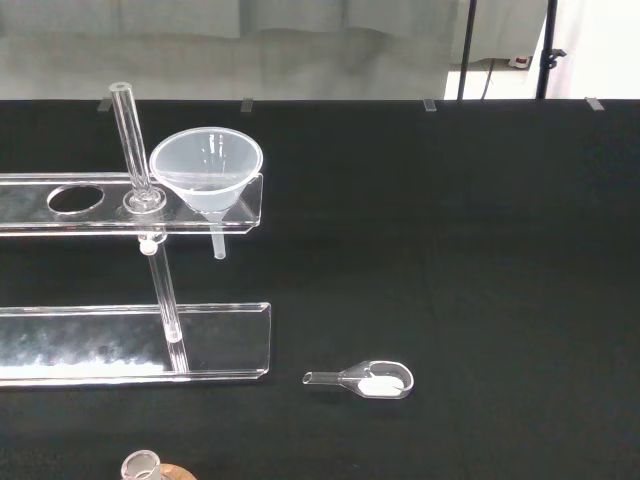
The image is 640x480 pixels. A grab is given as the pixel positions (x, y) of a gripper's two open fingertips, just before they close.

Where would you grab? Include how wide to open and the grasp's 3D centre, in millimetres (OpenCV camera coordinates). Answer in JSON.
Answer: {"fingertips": [[375, 398], [383, 355]], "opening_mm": 53, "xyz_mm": [56, 134, 606]}

